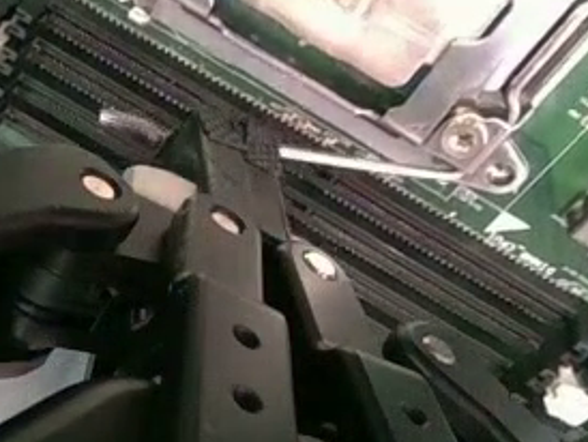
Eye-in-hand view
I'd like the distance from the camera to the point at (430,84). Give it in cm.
The camera is 16.5 centimeters from the point at (430,84).

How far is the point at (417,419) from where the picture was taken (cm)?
About 9.8 centimeters from the camera.

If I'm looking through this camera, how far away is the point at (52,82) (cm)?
Its depth is about 18.4 centimeters.

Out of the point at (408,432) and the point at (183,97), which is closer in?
The point at (408,432) is in front.

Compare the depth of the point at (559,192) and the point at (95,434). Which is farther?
The point at (559,192), it's more distant.

